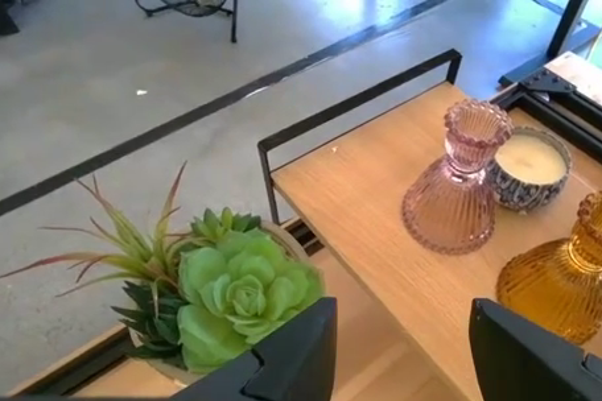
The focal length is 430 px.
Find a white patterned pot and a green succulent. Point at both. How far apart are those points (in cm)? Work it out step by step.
White patterned pot: pixel (531, 165), depth ≈ 30.8 cm
Green succulent: pixel (248, 288), depth ≈ 27.5 cm
Gap in the image plane ≈ 21.3 cm
Depth gap = 30.8 − 27.5 = 3.3 cm
Straight-line distance = √(gap in the image plane² + depth gap²) = √(21.3² + 3.3²) = 21.6 cm
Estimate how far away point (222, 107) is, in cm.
189.2
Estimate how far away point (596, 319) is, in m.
0.266
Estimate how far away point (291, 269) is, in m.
0.289
